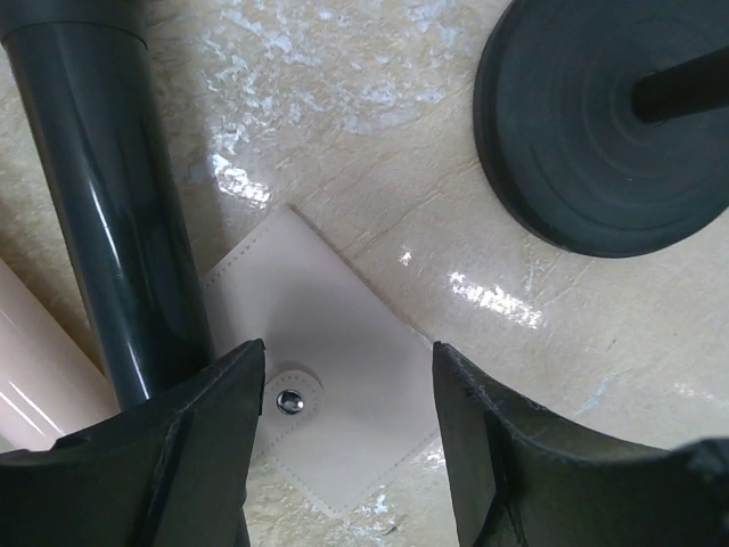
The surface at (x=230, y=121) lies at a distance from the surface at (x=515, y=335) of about 14 cm.
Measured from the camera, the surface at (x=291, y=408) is 18 cm away.
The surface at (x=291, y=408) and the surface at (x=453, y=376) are 9 cm apart.
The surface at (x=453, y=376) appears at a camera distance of 11 cm.
